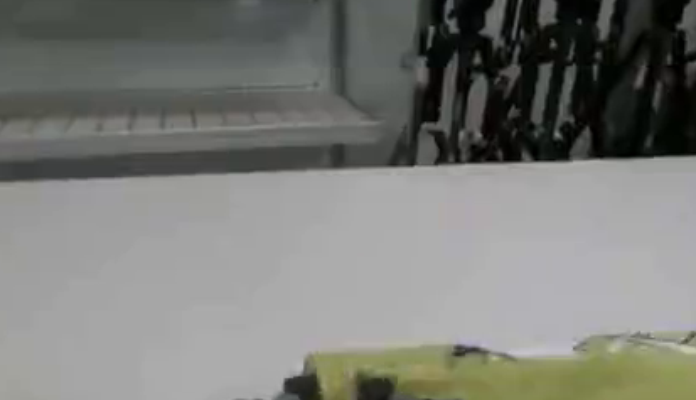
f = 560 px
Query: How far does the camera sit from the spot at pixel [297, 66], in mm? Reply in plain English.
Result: Seen from the camera, the spot at pixel [297, 66] lies at a depth of 1390 millimetres.
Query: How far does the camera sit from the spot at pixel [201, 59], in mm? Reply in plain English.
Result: Seen from the camera, the spot at pixel [201, 59] lies at a depth of 1315 millimetres.
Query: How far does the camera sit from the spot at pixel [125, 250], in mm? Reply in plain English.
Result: Seen from the camera, the spot at pixel [125, 250] lies at a depth of 407 millimetres.
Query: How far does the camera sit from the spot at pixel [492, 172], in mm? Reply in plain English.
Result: Seen from the camera, the spot at pixel [492, 172] lies at a depth of 634 millimetres.
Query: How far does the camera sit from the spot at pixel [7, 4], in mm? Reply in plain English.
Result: Seen from the camera, the spot at pixel [7, 4] lies at a depth of 1155 millimetres.
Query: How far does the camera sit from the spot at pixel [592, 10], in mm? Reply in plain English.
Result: Seen from the camera, the spot at pixel [592, 10] lies at a depth of 1343 millimetres.
